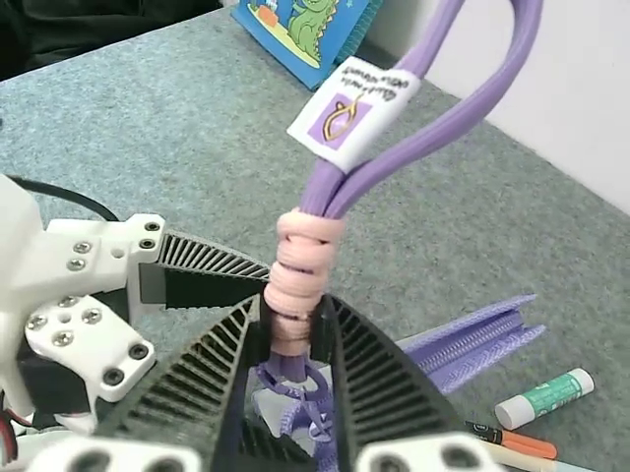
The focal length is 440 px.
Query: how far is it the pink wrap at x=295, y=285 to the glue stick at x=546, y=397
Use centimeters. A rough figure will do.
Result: Around 31 cm.
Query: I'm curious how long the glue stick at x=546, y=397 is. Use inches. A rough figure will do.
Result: Probably 3 in.
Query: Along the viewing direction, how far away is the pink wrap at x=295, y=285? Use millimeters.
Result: Close to 116 mm.
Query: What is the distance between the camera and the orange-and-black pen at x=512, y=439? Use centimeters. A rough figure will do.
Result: About 34 cm.
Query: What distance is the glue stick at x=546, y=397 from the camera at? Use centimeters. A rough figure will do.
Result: The glue stick at x=546, y=397 sits about 35 cm away.
